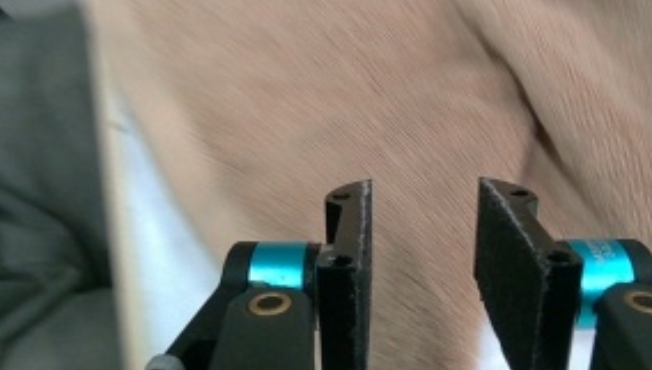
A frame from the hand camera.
Query: i need the depth for the surface at <540, 155>
Use a full sentence.
Result: The photo places the surface at <540, 155> at a depth of 18.0 centimetres.
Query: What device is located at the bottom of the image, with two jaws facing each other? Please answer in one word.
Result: Gripper
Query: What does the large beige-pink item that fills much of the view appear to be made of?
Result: Soft, textured fabric
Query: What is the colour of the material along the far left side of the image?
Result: The material along the far left side is dark grey.
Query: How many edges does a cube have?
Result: Twelve edges
Query: Is the surface at <99, 299> less than 20 centimetres away from where the picture was taken? Reply YES or NO.
Result: NO.
Query: which is nearer, the point at <577, 76> or the surface at <86, 276>
Use a full sentence.
Result: For the point at <577, 76> versus the surface at <86, 276>, closer to the camera is the point at <577, 76>.
Query: From this vantage point, how far off is the surface at <246, 159>? Use a full sentence.
Result: The range from the camera to the surface at <246, 159> is 19.5 centimetres.
